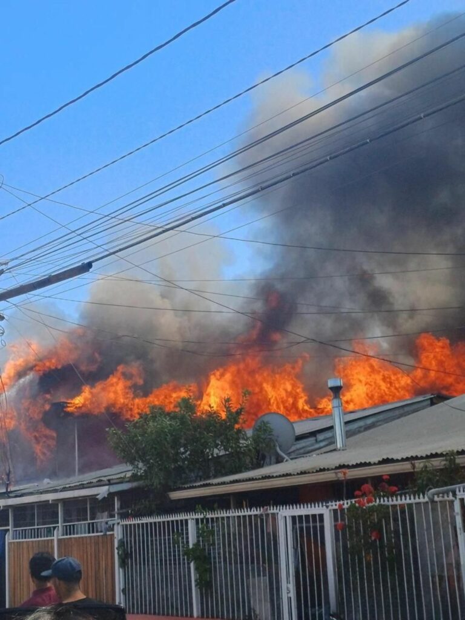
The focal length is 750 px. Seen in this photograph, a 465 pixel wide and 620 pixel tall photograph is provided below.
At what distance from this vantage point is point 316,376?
27688mm

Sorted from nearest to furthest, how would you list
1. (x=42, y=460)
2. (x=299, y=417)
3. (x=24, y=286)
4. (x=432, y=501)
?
(x=432, y=501) → (x=24, y=286) → (x=299, y=417) → (x=42, y=460)

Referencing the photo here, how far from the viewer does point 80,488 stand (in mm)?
14562

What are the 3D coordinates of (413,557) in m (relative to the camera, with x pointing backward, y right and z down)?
(-7.86, 1.89, 2.59)

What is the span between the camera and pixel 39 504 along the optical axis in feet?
54.1

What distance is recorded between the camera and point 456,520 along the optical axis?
24.1 feet

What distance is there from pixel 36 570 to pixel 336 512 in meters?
4.27

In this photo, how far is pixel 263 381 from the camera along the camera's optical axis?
2691 centimetres

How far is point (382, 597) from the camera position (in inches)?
316

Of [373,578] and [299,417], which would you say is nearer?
[373,578]

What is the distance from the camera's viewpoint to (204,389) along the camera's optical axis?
28766mm

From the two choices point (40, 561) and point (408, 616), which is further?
point (408, 616)

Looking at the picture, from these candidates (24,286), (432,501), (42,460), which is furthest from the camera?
(42,460)

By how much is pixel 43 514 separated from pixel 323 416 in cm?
825

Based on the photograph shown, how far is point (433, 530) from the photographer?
7.67 m

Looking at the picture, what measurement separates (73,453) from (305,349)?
10833 mm

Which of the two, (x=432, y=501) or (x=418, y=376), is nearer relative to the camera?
(x=432, y=501)

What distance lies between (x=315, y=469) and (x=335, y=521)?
153cm

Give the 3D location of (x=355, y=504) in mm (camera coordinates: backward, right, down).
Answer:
(-8289, 1360, 2148)

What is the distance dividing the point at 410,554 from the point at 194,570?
405 cm

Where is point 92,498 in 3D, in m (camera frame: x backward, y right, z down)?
(-15.05, -2.81, 3.78)

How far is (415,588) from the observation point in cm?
773

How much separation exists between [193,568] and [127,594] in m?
2.13
